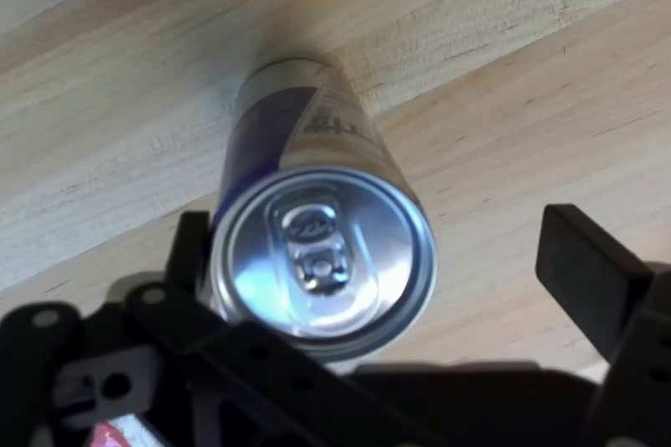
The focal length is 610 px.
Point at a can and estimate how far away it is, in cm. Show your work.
Position in the image: (322, 257)
Endpoints: (221, 193), (430, 232)
Size in pixels = √((430 - 221)² + (232 - 193)²) = 213 px
Physical size ≈ 4.9 cm
Distance from the camera = focal length × physical size / size in pixels = 610 × 4.9 / 213 = 14.0 cm
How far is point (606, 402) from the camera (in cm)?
7.9
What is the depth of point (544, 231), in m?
0.16
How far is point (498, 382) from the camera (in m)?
0.10
